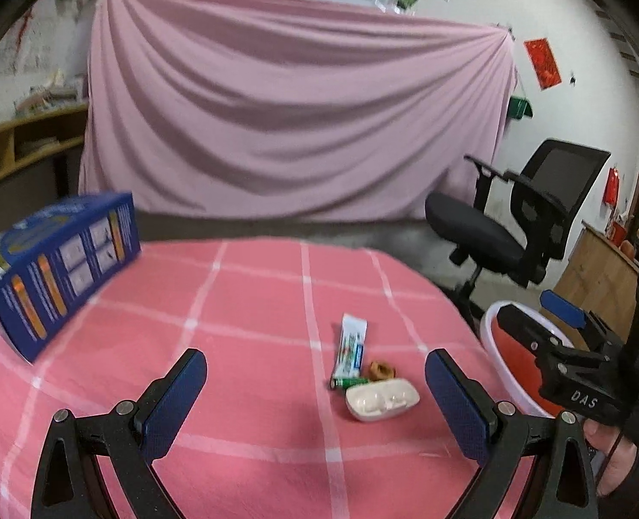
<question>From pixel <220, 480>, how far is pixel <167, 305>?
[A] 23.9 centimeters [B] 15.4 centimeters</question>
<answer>B</answer>
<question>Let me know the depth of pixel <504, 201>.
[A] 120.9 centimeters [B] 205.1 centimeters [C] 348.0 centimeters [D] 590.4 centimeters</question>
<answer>A</answer>
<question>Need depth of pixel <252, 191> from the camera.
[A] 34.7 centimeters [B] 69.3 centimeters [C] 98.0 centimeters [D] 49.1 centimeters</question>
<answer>C</answer>
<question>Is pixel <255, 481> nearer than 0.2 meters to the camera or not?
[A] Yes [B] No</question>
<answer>A</answer>
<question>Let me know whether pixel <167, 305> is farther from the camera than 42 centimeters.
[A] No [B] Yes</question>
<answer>A</answer>
